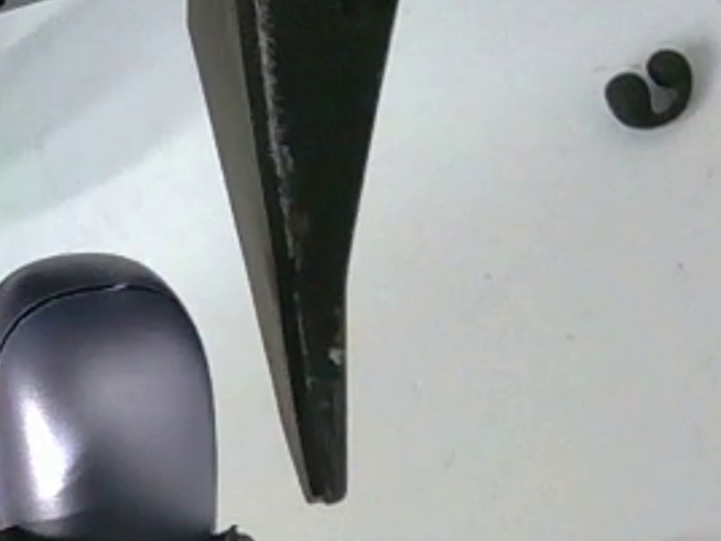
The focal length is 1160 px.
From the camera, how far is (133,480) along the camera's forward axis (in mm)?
130

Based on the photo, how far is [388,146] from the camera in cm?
45.0

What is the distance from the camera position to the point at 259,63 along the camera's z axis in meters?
0.131

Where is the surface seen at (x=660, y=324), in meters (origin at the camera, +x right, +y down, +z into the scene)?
(0.092, 0.018, 0.391)

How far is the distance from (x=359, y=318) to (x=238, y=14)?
308 mm

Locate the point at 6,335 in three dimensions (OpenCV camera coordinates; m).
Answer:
(-0.043, 0.008, 0.136)

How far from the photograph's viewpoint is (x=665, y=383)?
384 mm

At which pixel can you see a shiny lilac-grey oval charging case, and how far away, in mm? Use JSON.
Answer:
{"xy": [95, 472], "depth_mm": 129}

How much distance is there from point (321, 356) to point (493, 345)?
26.1 cm

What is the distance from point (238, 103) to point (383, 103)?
320mm

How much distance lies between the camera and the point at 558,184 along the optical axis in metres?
0.420

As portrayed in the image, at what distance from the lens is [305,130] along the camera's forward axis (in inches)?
5.35

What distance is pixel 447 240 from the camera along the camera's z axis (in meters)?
0.428

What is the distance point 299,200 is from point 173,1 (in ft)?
1.301

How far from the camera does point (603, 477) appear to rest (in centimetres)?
38.1

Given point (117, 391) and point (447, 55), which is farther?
point (447, 55)

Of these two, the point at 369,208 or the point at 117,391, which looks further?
the point at 369,208

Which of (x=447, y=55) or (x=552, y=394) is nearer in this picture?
(x=552, y=394)
